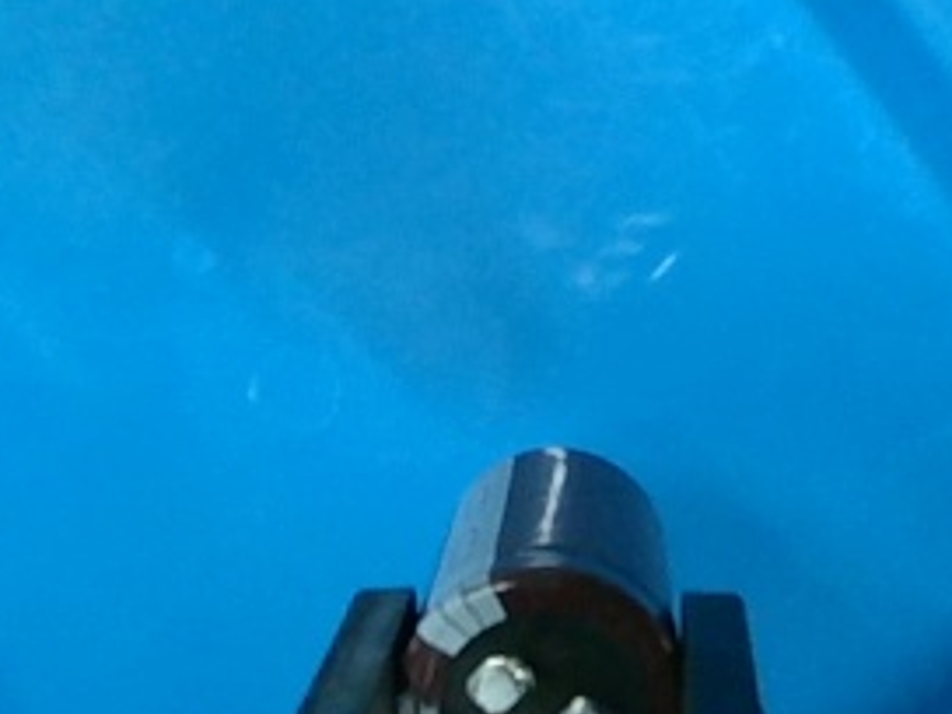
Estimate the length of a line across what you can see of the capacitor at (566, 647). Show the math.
Actual size: about 2.8 cm
Opposite edges: (407, 647), (680, 647)
Size in the image = 680 - 407 = 273 px
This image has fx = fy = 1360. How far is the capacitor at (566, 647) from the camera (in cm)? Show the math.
Distance from the camera = focal length * actual size / size in the image = 1360 * 2.8 / 273 = 13.9 cm
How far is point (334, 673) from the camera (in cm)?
14.1
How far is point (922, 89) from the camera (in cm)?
19.9
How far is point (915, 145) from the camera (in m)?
0.217
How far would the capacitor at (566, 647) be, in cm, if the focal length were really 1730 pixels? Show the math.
Distance from the camera = focal length * actual size / size in the image = 1730 * 2.8 / 273 = 17.7 cm
